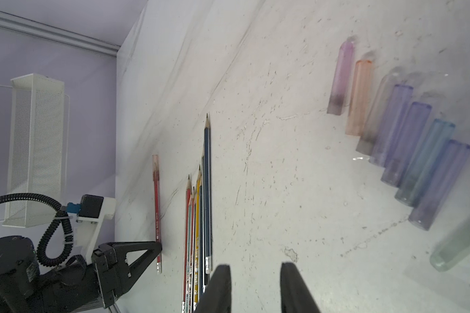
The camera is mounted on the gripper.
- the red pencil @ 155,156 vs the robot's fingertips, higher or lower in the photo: higher
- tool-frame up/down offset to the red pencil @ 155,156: down by 13.2 centimeters
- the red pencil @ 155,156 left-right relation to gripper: left
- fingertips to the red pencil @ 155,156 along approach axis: 33.1 centimeters
